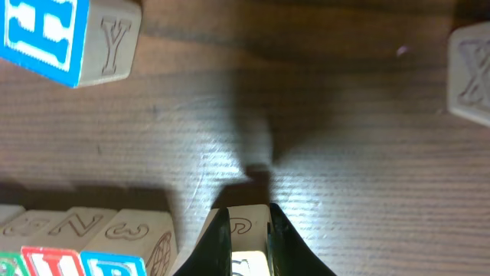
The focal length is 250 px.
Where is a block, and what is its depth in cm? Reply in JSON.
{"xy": [136, 234], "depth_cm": 11.4}
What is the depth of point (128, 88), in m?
0.111
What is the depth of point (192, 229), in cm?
13.1
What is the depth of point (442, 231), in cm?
11.1
